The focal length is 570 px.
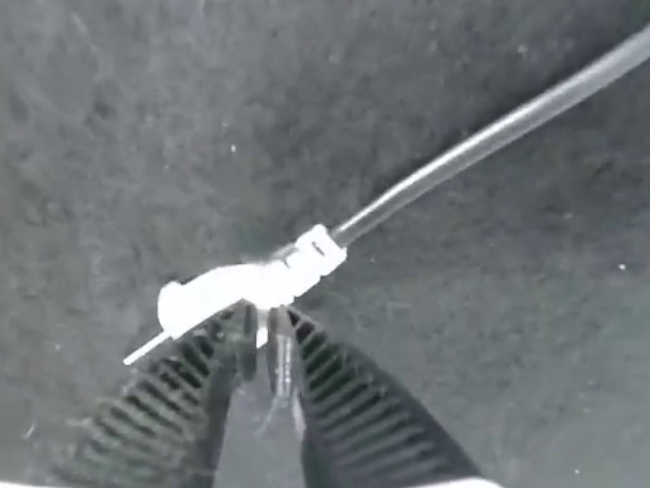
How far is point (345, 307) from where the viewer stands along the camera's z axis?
12.8 cm

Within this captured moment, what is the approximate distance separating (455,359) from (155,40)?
3.86 inches

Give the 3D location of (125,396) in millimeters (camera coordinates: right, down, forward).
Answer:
(-34, 26, 95)

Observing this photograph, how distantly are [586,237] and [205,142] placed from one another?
81 millimetres

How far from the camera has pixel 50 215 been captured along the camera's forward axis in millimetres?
112

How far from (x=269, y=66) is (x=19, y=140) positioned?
0.048 metres

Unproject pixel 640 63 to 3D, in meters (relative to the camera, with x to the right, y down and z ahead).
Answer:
(0.055, -0.031, 0.101)

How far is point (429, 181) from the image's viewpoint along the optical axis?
0.111 meters

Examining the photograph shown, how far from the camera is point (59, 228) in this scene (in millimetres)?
114

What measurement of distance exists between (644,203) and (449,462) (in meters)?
0.070

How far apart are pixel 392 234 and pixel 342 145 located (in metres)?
0.023

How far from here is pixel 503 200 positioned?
115 mm

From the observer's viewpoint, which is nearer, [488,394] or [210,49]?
[210,49]

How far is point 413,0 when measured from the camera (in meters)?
0.093

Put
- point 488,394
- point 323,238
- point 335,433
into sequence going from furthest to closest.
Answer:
point 488,394 > point 323,238 > point 335,433

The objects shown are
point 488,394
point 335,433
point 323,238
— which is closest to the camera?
point 335,433

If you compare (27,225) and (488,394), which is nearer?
(27,225)

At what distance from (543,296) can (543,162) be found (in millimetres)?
35

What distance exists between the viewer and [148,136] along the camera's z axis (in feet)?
0.342

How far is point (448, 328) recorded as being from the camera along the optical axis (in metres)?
0.134

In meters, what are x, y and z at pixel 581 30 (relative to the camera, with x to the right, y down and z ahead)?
(0.043, -0.036, 0.097)

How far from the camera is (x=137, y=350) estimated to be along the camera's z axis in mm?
133

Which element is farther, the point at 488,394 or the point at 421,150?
the point at 488,394
